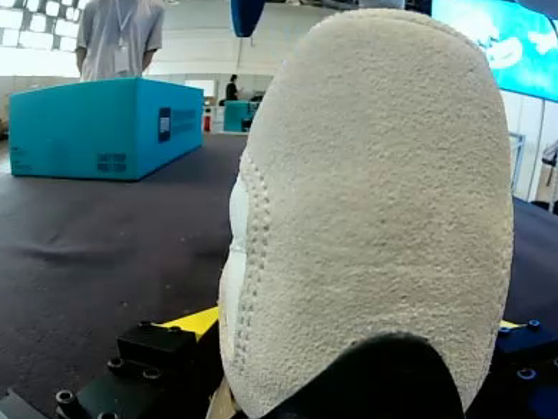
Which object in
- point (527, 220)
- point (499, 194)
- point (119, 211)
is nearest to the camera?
point (499, 194)

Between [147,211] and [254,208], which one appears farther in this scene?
[147,211]

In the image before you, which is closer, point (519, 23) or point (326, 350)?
point (326, 350)

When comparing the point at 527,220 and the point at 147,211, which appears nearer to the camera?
the point at 147,211

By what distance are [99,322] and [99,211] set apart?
0.587 feet

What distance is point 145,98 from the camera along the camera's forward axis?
1.237 ft

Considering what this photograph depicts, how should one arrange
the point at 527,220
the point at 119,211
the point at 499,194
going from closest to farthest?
the point at 499,194, the point at 119,211, the point at 527,220

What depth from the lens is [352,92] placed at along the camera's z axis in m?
0.058

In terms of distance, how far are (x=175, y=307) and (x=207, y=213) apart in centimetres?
15.1

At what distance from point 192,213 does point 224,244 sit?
0.258 ft

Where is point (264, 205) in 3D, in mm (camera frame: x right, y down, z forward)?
(-3, -1, 64)

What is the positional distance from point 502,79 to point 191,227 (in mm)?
1993

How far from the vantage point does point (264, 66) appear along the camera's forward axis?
6.065m

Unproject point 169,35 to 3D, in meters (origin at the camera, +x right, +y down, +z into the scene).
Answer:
(-2.678, -3.818, 5.778)

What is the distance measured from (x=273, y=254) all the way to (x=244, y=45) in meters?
6.938

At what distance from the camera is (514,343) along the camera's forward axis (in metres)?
0.058

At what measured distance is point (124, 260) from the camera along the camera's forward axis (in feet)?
0.657

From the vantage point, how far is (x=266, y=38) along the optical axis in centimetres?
592.6

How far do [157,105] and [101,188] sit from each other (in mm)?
155

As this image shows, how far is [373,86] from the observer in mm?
57

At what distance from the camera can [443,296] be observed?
0.052 meters

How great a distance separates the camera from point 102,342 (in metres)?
0.123

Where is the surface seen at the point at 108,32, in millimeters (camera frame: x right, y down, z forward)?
(-779, -717, 988)
